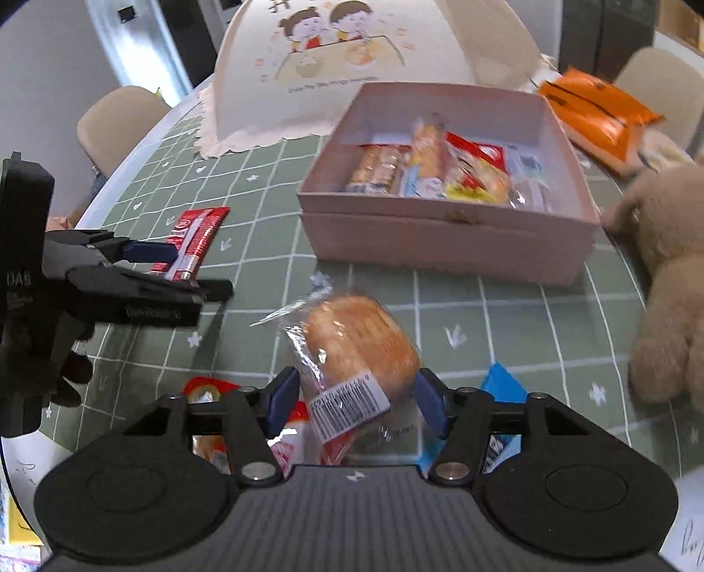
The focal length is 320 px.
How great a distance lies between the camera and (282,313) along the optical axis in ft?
0.763

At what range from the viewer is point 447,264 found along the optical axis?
22.4 cm

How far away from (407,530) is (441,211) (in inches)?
6.89

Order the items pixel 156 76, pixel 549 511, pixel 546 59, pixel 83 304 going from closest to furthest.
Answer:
pixel 549 511
pixel 83 304
pixel 546 59
pixel 156 76

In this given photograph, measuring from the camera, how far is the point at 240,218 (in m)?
0.306

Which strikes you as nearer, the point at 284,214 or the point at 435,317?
the point at 435,317

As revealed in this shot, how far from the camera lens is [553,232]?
0.171 m

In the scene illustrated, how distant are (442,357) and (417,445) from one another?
57 mm

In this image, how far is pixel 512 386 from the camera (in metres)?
0.170

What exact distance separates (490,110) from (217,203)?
1.022ft

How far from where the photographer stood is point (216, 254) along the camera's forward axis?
0.285m

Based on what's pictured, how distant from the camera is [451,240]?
20.2 cm

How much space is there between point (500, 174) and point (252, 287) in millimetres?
228

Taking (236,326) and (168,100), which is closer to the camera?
(236,326)

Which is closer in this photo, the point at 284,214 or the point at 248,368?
the point at 248,368

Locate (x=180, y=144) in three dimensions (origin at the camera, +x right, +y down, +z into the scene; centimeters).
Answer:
(-30.0, -26.3, 46.4)

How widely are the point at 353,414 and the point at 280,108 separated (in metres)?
0.401

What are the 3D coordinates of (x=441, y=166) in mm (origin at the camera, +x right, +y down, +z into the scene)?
(72, -108, 250)

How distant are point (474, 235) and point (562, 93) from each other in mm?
280

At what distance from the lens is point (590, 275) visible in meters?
0.209

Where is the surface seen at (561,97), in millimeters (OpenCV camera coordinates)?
(249, -241, 282)

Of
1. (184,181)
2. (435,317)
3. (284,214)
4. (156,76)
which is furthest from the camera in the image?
(156,76)

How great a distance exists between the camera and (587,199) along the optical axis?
17.0 cm
